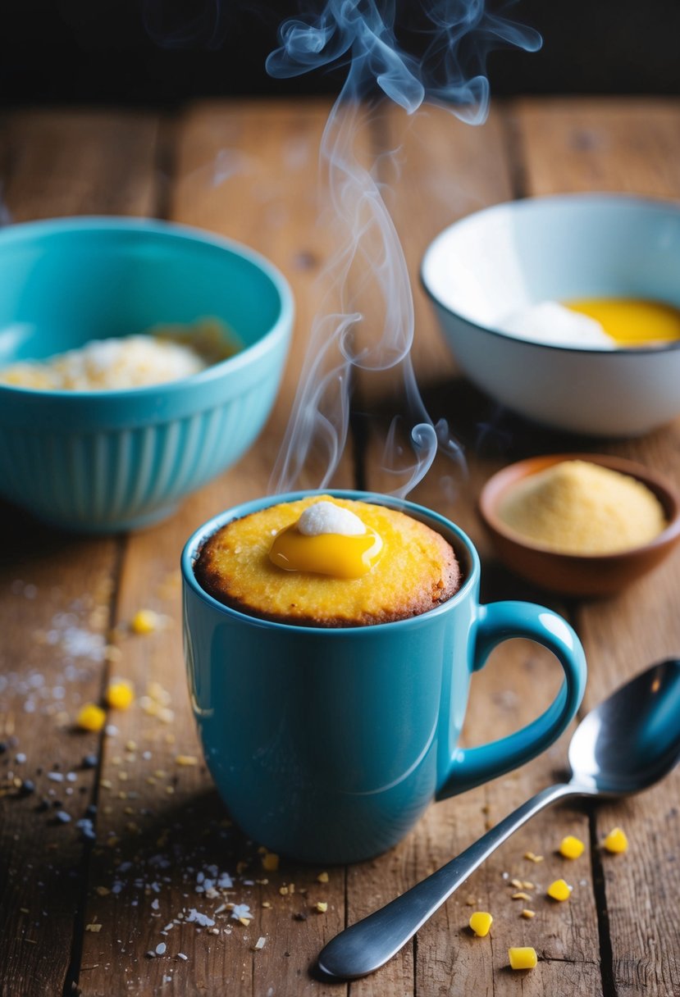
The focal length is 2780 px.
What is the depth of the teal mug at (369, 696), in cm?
76.6
